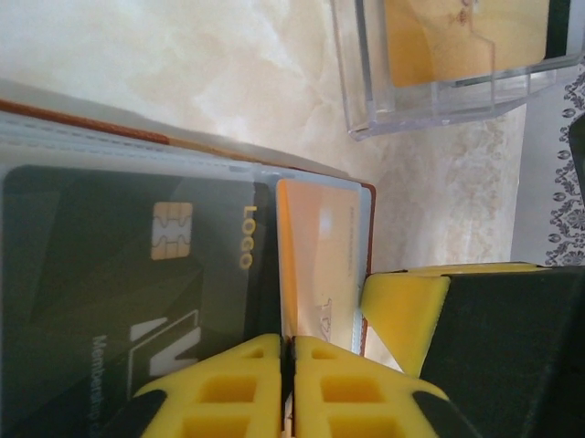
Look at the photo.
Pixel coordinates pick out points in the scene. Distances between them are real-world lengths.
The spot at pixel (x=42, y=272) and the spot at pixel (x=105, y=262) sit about 10 mm from each other.
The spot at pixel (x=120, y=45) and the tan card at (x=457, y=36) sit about 120 mm from each other.
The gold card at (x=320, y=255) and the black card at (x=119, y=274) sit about 63 mm from each other.
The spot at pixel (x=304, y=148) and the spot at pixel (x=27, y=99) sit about 76 mm from each other.
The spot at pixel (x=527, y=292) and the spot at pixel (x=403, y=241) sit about 88 mm from each other.
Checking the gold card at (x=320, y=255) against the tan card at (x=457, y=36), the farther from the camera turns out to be the tan card.
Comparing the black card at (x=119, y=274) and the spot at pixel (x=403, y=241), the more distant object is the spot at pixel (x=403, y=241).
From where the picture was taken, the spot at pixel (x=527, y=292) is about 101 mm away.
